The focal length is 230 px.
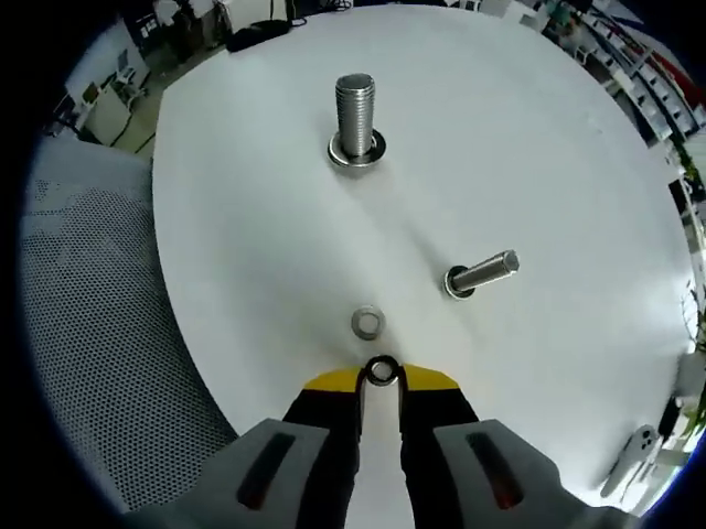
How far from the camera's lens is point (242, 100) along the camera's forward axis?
0.166 m

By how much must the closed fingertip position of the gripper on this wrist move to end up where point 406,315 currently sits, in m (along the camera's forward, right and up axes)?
(0.002, 0.008, 0.027)

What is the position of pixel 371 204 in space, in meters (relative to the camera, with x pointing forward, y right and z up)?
(0.143, 0.000, 0.039)

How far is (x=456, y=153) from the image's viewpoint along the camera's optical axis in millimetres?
156

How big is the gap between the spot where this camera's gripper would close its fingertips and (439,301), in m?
0.045

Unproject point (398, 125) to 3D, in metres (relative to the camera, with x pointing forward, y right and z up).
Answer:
(0.160, 0.021, 0.111)

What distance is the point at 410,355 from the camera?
0.410ft

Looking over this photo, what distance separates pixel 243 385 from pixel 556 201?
0.280m

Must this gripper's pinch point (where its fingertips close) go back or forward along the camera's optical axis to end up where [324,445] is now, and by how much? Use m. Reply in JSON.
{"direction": "back", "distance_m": 0.080}

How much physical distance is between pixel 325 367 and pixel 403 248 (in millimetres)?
82

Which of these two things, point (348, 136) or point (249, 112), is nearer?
point (348, 136)

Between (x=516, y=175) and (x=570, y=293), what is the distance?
0.107 metres

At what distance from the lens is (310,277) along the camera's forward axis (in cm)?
13.2

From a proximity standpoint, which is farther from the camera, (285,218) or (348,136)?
(285,218)

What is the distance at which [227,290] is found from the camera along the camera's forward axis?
0.419 feet

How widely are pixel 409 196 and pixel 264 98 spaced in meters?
0.175

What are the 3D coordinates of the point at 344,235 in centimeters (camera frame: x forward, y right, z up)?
(13.8, -1.6, 1.8)

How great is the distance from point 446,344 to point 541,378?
87 mm

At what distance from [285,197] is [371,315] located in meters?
0.093

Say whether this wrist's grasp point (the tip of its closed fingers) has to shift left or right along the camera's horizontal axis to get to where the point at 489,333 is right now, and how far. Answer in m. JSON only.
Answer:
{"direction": "right", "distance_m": 0.062}

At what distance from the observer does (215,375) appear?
0.115 m

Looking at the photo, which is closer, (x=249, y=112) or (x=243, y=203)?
(x=243, y=203)

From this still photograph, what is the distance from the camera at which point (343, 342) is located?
0.410ft

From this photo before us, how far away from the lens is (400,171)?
150mm

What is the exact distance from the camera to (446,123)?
0.536ft
